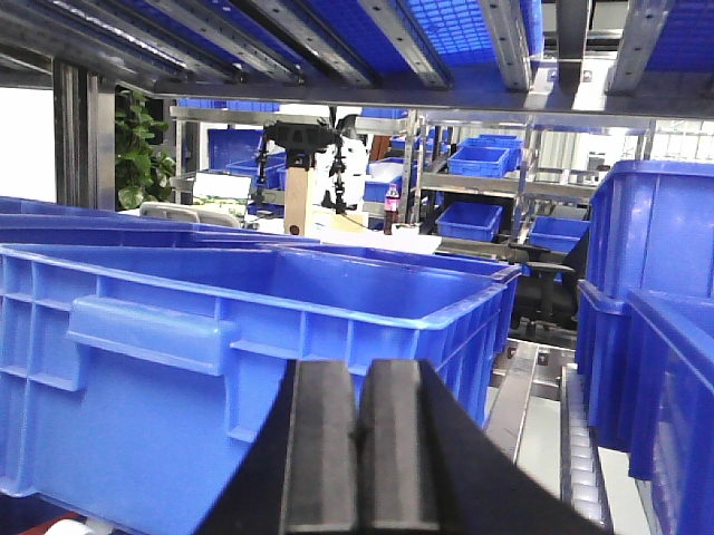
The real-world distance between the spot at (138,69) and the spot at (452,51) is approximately 0.689 m.
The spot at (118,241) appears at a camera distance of 0.704 m.
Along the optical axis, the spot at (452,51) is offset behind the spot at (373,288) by 0.229 m.
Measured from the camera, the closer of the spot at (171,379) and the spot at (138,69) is the spot at (171,379).
